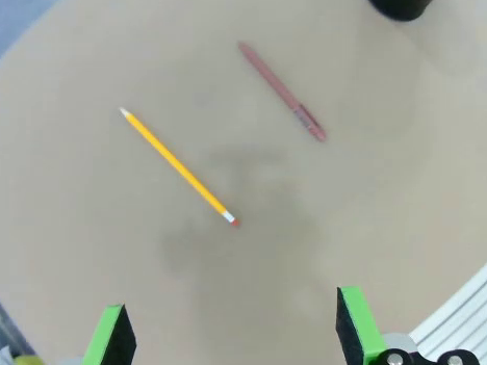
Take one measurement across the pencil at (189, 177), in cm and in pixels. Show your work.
Physical size ≈ 18.7 cm
Opposite edges: (120, 108), (237, 225)
Size in pixels = √((237 − 120)² + (225 − 108)²) = 165 px
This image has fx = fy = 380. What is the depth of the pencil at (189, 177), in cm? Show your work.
Distance from the camera = focal length × physical size ÷ size in pixels = 380 × 18.7 ÷ 165 = 43.1 cm
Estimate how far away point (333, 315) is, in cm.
40.3
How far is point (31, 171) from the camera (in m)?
0.430
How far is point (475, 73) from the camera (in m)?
0.375
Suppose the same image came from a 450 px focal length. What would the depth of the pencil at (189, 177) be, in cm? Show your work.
Distance from the camera = focal length × physical size ÷ size in pixels = 450 × 18.7 ÷ 165 = 51.0 cm
